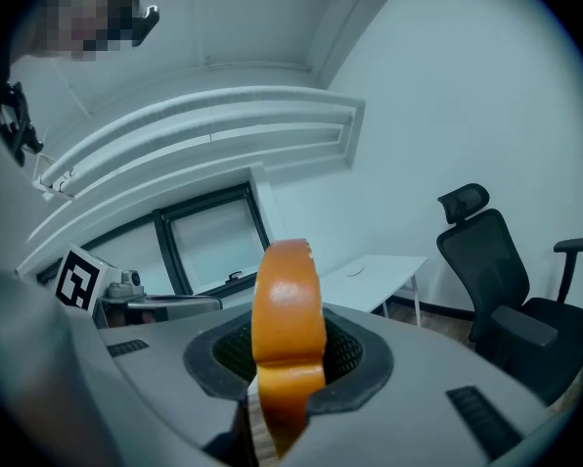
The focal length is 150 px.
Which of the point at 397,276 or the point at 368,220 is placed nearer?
the point at 397,276

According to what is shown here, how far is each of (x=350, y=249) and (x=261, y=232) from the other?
32.84 inches

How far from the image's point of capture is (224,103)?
25.07 inches

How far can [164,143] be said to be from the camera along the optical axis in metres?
0.681

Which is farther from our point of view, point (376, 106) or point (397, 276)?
point (376, 106)

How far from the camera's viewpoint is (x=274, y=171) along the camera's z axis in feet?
3.890

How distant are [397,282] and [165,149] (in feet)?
5.565

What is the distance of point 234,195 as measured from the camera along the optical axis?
1290 millimetres

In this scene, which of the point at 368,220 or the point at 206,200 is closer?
the point at 206,200

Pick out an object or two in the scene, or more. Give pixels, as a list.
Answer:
- crust (287,318)

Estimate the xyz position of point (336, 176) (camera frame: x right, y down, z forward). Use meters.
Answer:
(0.433, -0.551, 1.353)

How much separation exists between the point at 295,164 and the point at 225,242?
94.9cm

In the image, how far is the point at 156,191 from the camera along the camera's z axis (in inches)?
33.94

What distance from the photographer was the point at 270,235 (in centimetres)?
118.0

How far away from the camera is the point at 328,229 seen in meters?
1.261

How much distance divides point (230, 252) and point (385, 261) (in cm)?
128.4

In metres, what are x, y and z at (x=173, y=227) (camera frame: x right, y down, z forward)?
(-1.092, -0.054, 1.155)

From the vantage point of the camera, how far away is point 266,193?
1105mm
